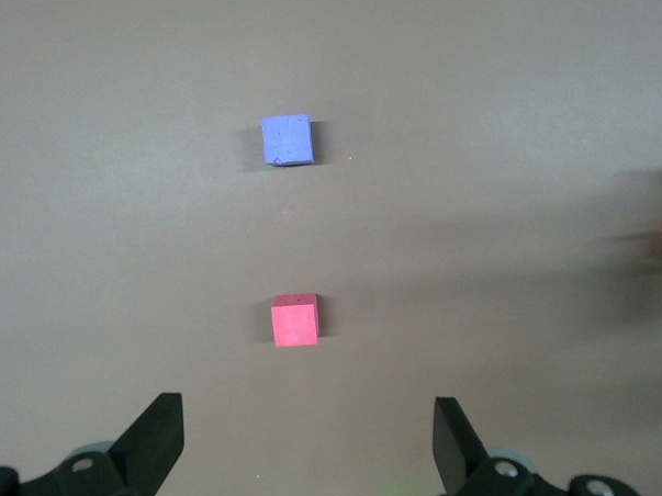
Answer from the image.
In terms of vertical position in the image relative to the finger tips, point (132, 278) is further up.
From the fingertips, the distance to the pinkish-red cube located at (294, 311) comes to 0.427 m.
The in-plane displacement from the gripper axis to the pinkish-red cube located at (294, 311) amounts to 0.047 m left and 0.045 m down.
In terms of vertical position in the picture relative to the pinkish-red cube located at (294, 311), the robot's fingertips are further down.
